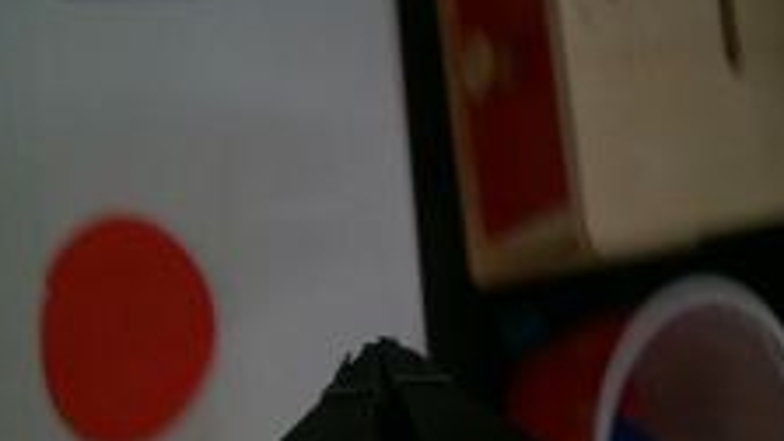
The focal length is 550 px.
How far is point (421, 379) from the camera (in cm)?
11.7
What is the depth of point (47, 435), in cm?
25.1
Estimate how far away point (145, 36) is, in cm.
26.8
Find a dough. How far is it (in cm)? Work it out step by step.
Position in the image: (127, 330)
Edge pixels: (43, 334), (215, 334)
Size in the image = 215 - 43 = 172 px
True size ≈ 7.8 cm
Distance = focal length * true size / size in the image = 550 * 7.8 / 172 = 24.9 cm
